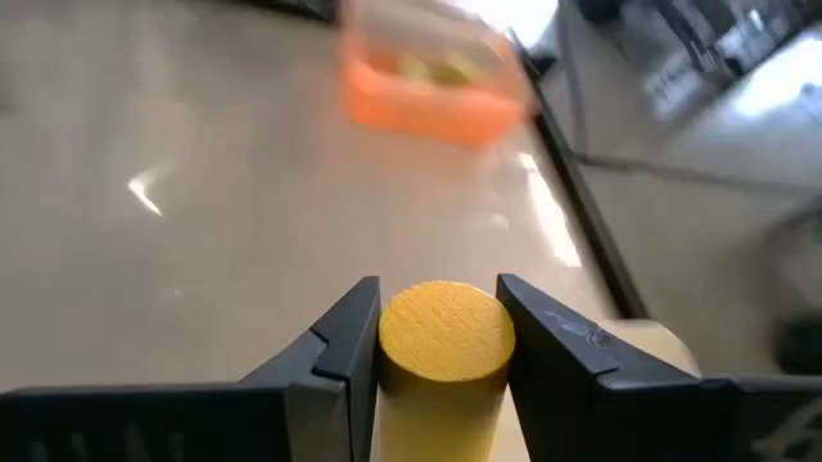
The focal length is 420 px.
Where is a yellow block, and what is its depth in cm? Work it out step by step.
Position in the image: (446, 326)
Edges: (383, 371), (505, 371)
Size in pixels = 505 - 383 = 122 px
Real size ~ 2.4 cm
Distance = focal length * real size / size in pixels = 420 * 2.4 / 122 = 8.3 cm
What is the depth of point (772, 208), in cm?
243.8
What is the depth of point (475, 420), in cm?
8.6
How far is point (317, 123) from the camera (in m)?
0.371
